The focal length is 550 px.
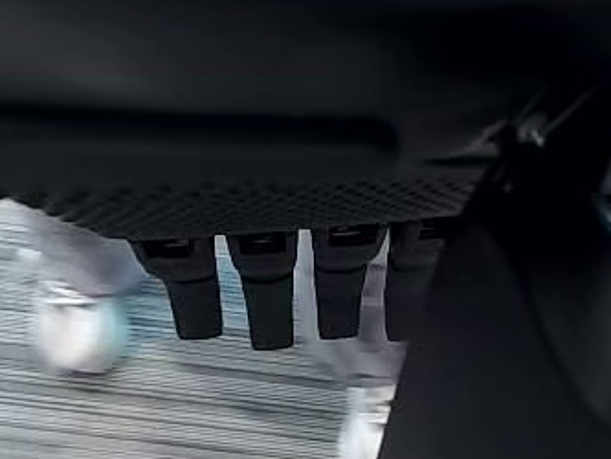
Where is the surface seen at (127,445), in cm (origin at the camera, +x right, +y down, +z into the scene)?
(-19.1, 23.1, 57.6)

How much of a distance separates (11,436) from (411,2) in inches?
25.91

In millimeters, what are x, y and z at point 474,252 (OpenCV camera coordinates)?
(20, 3, 66)

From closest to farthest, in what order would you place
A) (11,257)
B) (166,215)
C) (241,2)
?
(241,2), (166,215), (11,257)

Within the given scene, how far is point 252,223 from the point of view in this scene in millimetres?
85

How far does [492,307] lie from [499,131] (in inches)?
0.78

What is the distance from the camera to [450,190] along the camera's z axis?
0.075 m

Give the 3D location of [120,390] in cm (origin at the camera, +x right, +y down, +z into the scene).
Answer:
(-20.7, 18.0, 60.5)

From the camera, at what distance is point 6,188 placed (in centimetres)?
6.9

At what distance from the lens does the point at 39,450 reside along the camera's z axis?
567mm

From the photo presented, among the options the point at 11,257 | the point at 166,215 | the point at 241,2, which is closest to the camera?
the point at 241,2

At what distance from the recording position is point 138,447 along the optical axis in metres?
0.577

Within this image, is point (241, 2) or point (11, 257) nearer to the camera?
point (241, 2)

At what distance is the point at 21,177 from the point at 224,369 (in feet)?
1.925

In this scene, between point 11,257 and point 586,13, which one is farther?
point 11,257

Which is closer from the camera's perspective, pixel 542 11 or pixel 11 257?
pixel 542 11

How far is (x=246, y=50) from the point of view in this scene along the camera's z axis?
56 millimetres

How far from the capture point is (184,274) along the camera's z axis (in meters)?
0.132

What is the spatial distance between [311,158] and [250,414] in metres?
0.580

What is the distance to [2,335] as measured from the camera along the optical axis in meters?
0.630

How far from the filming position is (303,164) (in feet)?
0.223
